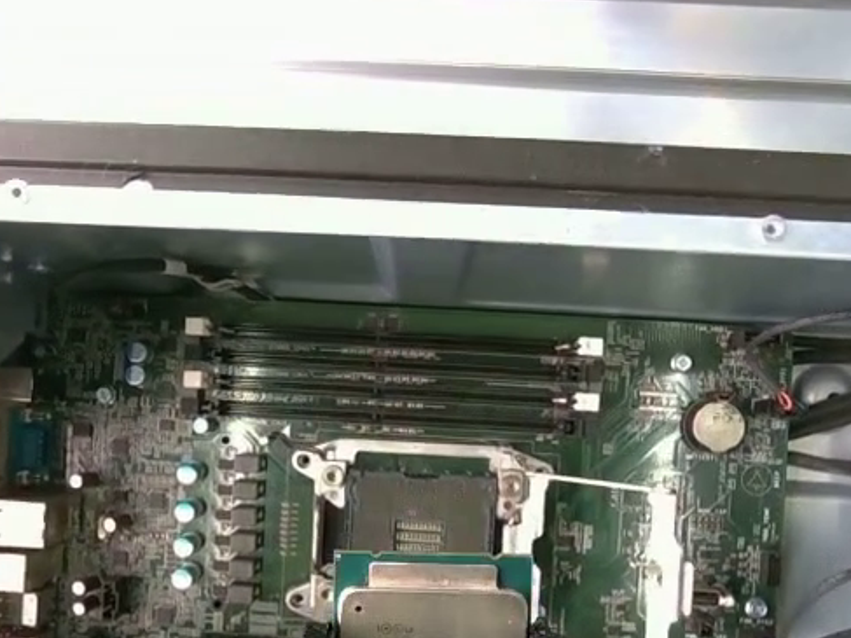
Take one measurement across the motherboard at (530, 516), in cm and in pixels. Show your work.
True size ≈ 28.7 cm
Opposite edges: (66, 513), (781, 519)
Size in the image = √((781 − 66)² + (519 − 513)²) = 715 px
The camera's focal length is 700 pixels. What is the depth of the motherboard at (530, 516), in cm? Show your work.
Depth = focal length × true size / size in the image = 700 × 28.7 / 715 = 28.1 cm
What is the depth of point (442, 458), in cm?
27.6
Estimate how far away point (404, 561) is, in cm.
16.3
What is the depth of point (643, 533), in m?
0.275
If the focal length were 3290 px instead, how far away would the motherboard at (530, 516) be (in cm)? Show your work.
Depth = focal length × true size / size in the image = 3290 × 28.7 / 715 = 132.1 cm
